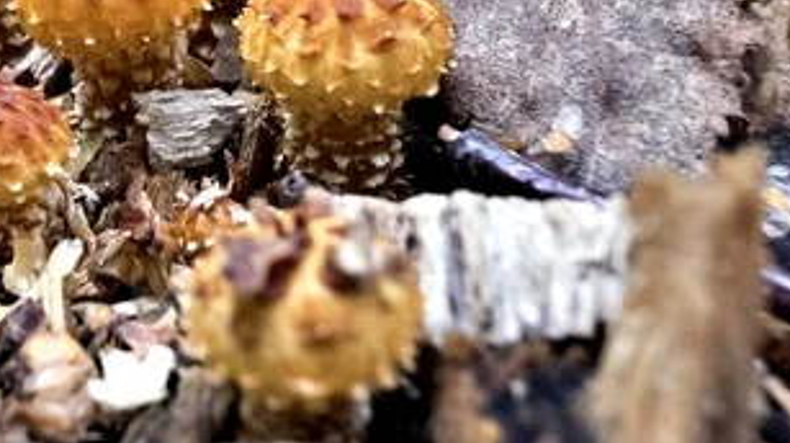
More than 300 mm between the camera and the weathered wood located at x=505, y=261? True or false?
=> False.
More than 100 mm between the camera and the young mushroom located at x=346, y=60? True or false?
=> True.
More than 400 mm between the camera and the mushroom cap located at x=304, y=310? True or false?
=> False.
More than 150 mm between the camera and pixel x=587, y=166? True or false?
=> True.
